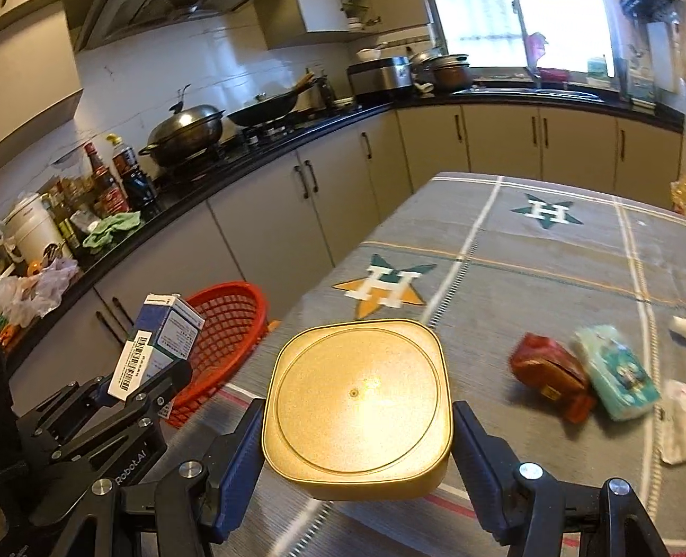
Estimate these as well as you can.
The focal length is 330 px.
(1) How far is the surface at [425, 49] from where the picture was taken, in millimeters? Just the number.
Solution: 1637
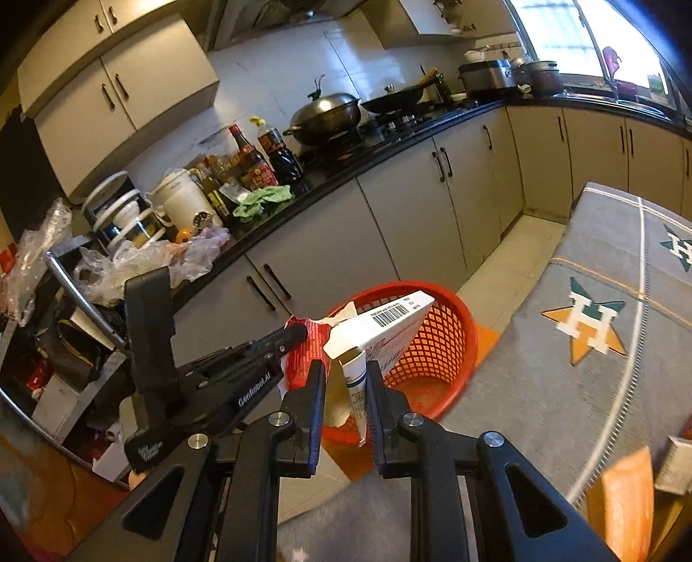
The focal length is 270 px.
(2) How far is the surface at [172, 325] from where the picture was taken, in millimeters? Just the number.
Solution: 124
